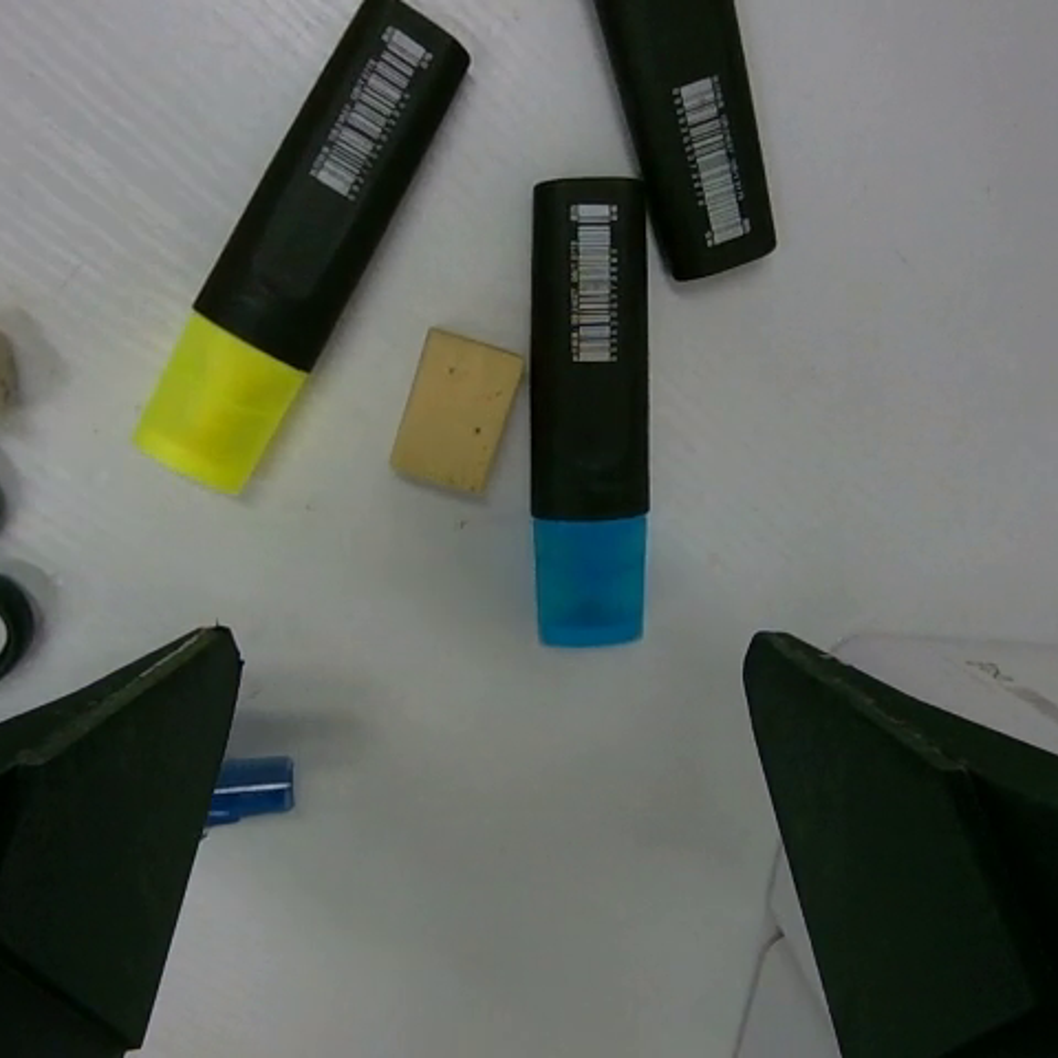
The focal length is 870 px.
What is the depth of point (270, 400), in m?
0.18
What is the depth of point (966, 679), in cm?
20.3
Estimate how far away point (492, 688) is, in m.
0.22
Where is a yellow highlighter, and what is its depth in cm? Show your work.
Location: (305, 241)
Opposite edges: (246, 213), (360, 276)
Size in pixels = √((360 − 246)² + (276 − 213)²) = 130 px
Physical size ≈ 2.5 cm
Distance = focal length × physical size / size in pixels = 870 × 2.5 / 130 = 16.7 cm
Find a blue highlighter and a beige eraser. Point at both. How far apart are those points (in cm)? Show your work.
Blue highlighter: at (589, 342), depth ≈ 18.5 cm
Beige eraser: at (466, 380), depth ≈ 18.7 cm
Gap across the image ≈ 2.7 cm
Depth gap = 18.7 − 18.5 = 0.2 cm
Straight-line distance = √(gap across the image² + depth gap²) = √(2.7² + 0.2²) = 2.7 cm
